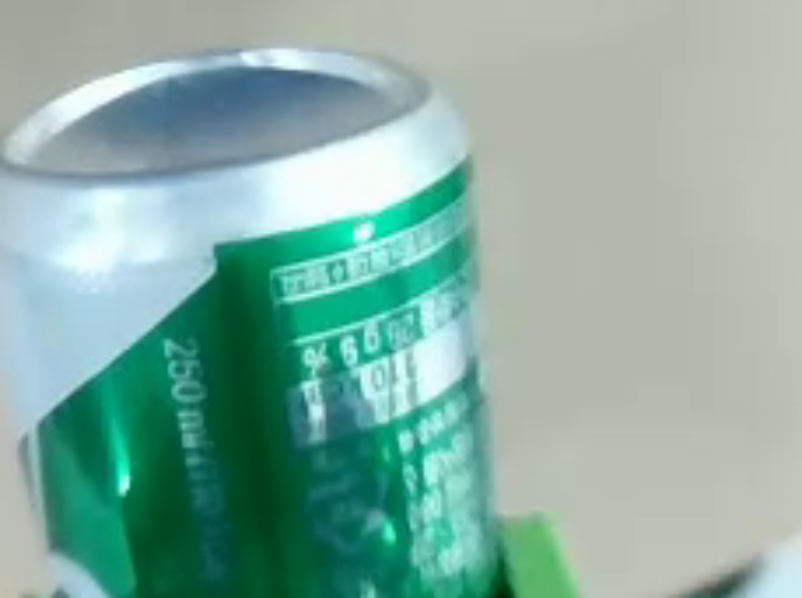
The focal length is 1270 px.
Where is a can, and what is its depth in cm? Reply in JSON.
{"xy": [222, 236], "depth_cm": 10.5}
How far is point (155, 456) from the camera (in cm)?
11.1
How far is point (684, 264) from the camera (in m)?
0.448
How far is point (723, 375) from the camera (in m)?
0.482
